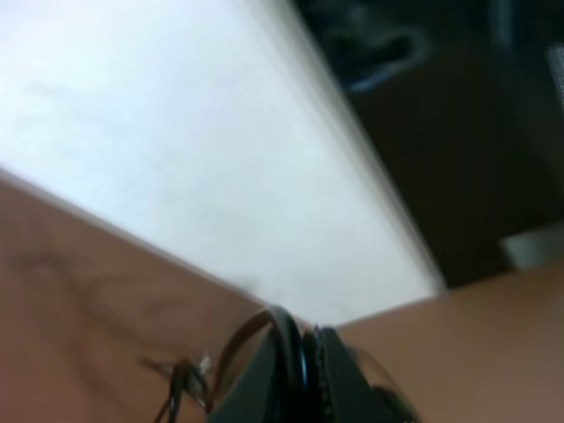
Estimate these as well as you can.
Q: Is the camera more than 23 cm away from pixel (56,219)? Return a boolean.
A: True
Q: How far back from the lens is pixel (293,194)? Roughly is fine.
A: Around 58 cm.
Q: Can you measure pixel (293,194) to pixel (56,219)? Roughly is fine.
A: Around 32 cm.
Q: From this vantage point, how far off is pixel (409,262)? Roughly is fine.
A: Around 84 cm.
